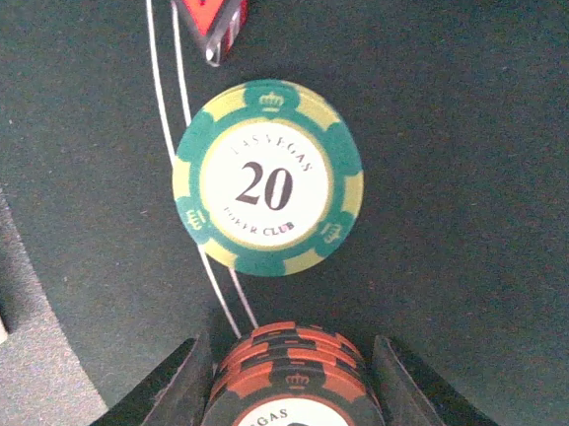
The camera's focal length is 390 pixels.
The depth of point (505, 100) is 8.3 centimetres.
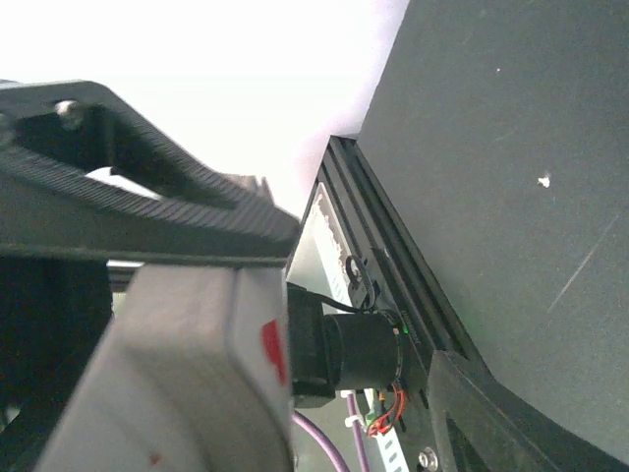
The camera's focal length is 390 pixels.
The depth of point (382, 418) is 33.2 centimetres.
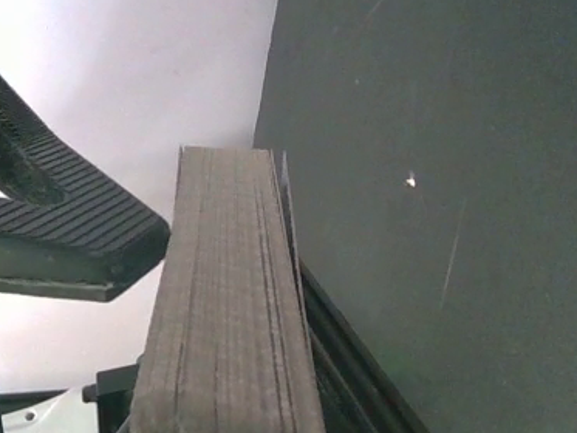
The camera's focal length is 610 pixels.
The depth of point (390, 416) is 35.4 centimetres.
